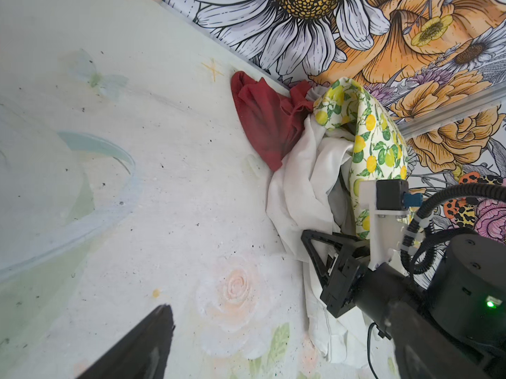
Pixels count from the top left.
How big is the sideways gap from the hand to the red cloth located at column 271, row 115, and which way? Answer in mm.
left 12 millimeters
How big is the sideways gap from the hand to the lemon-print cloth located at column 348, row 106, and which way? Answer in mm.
right 103 millimeters
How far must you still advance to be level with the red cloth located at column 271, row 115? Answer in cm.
approx. 29.2 centimeters
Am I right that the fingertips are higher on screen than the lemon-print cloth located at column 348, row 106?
no
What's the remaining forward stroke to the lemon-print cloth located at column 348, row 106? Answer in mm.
approx. 305 millimeters
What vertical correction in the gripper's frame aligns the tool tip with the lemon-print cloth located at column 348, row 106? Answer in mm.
up 28 millimeters
